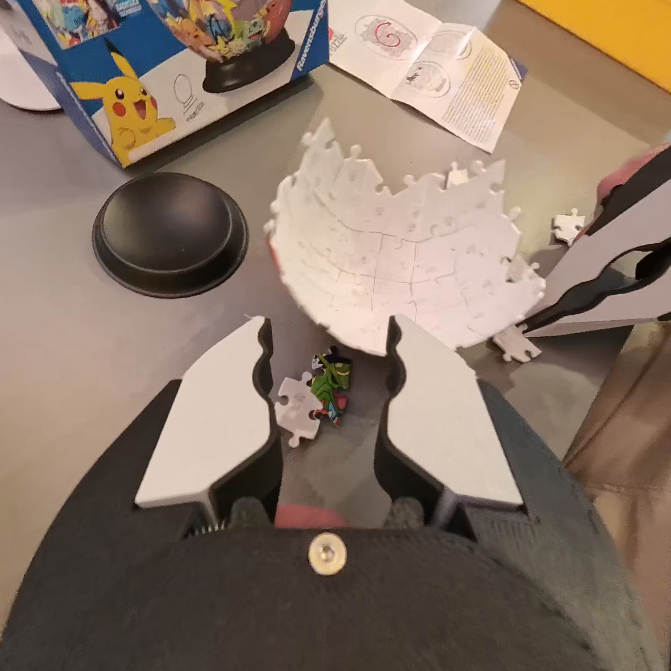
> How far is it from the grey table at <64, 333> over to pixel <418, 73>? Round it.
Close to 36 cm.
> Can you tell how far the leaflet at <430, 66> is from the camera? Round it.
The camera is 30 cm from the leaflet at <430, 66>.
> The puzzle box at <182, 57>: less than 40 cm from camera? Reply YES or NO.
YES.
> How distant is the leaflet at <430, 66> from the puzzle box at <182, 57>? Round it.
It comes to 23 cm.
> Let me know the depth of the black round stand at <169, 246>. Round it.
18 cm or so.
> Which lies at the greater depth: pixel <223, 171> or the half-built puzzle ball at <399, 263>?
Pixel <223, 171> is the more distant one.
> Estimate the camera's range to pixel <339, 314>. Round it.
Roughly 15 cm.
